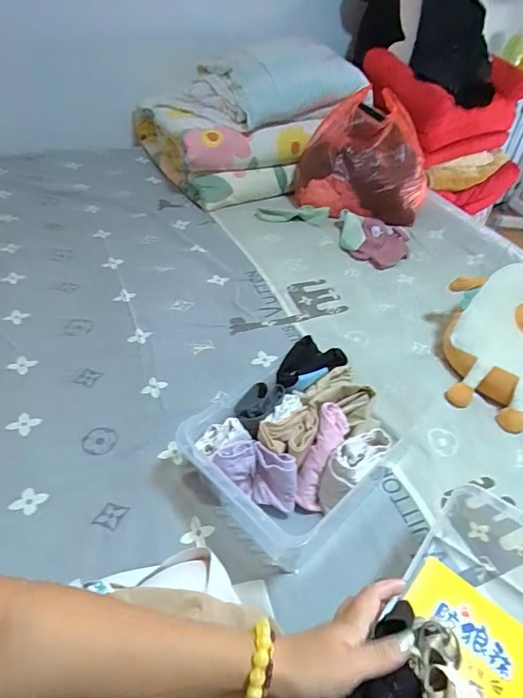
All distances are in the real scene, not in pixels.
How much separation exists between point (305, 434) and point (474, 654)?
313 mm

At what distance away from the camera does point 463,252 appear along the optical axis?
1110 mm

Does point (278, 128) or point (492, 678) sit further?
point (278, 128)

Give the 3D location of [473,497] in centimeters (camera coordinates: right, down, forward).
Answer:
(31.8, 22.2, 66.1)

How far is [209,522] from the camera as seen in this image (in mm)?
621

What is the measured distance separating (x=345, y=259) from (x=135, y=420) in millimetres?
630

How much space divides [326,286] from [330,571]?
1.997ft

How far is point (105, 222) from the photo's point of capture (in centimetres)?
118.4

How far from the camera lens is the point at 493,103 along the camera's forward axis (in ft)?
4.45

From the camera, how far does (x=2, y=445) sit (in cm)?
68.9

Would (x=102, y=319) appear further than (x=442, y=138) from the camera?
No

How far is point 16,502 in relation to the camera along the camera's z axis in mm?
630

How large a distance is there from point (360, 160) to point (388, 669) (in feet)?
3.48

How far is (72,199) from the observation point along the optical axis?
1293 millimetres

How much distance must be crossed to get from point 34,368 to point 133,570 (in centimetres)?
43.9

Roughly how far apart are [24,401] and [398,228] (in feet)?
3.15

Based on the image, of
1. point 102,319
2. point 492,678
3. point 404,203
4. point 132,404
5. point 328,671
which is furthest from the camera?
point 404,203

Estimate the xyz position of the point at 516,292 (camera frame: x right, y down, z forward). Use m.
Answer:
(0.463, -0.103, 0.802)

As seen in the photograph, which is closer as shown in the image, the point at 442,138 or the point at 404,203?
the point at 404,203

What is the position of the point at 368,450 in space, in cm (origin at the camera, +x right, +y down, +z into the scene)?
(14.6, 13.8, 60.0)

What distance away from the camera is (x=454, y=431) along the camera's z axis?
737mm

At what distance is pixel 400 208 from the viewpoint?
116.2 centimetres

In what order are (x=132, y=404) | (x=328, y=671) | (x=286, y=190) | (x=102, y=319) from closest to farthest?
(x=328, y=671) → (x=132, y=404) → (x=102, y=319) → (x=286, y=190)
